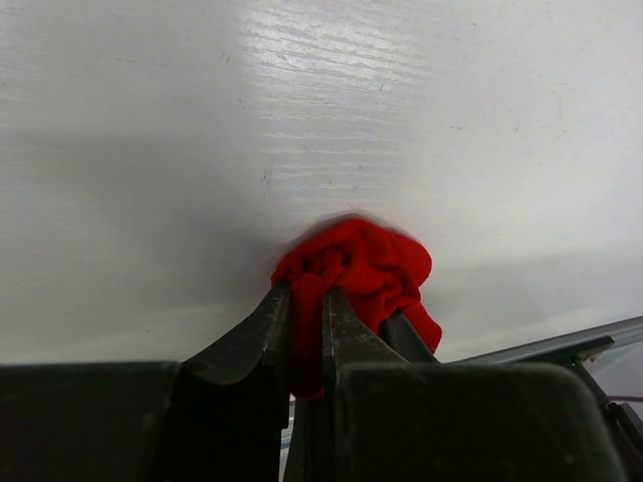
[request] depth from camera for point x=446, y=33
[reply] 3.9 inches
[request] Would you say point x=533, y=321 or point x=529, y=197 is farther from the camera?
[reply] Point x=533, y=321
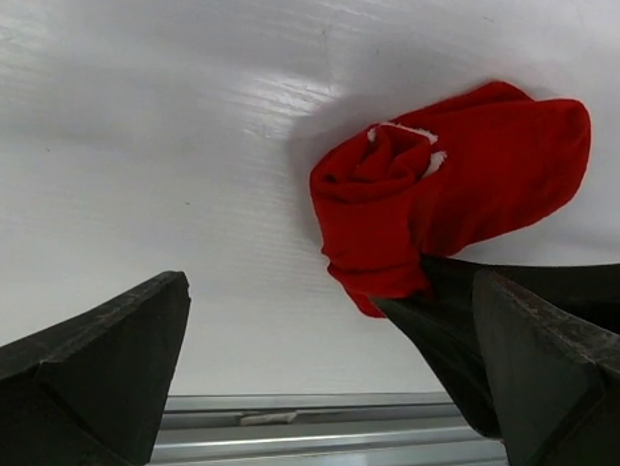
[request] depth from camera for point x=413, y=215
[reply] 7.7 inches
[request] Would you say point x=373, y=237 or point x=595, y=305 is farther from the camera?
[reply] Point x=373, y=237
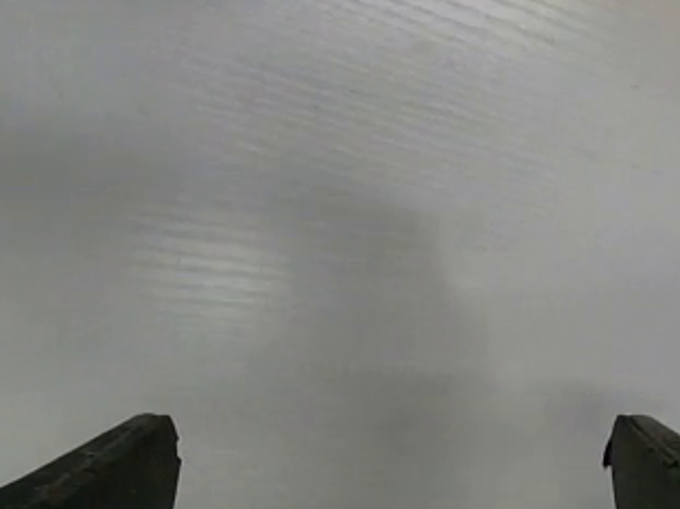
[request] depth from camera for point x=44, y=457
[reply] 10.1 inches
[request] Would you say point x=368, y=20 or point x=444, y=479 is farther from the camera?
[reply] Point x=444, y=479
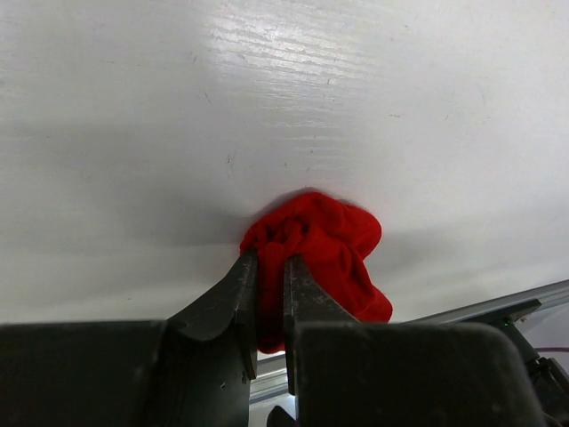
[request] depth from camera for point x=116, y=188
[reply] 4.3 inches
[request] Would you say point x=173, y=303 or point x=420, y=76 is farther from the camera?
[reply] Point x=173, y=303
